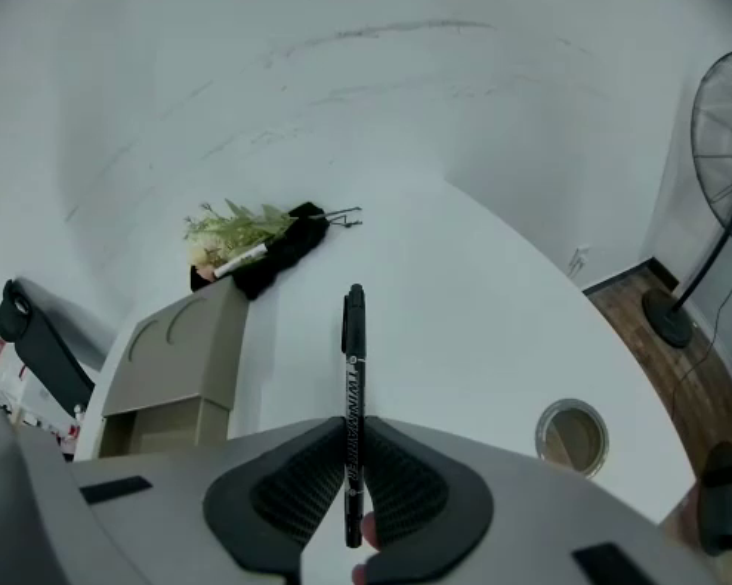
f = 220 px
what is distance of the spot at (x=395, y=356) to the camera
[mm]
209

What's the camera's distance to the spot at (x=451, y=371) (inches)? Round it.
7

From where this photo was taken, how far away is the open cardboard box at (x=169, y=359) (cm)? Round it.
21

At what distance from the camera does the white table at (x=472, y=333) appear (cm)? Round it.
21

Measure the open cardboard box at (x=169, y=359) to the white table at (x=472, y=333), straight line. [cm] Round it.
35

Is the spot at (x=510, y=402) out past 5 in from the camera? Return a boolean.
True

